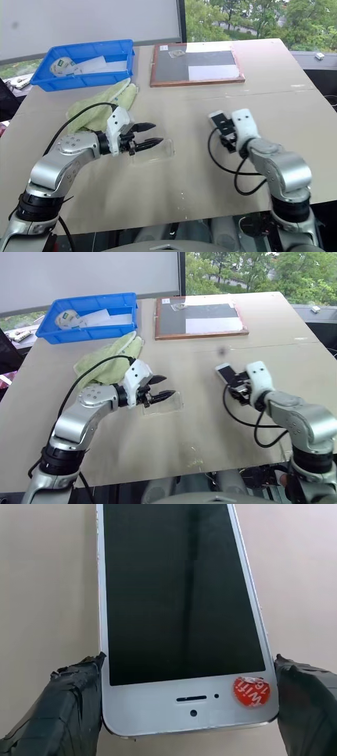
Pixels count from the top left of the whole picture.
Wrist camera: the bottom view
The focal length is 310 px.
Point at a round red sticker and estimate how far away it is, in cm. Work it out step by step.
Location: (254, 691)
Opposite edges: (233, 692), (270, 692)
Span in the image = 270 − 233 = 37 px
Physical span ≈ 1.1 cm
Distance from the camera = focal length × physical span / span in the image = 310 × 1.1 / 37 = 9.2 cm
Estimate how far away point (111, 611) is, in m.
0.11
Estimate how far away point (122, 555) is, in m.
0.12
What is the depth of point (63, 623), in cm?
12.4
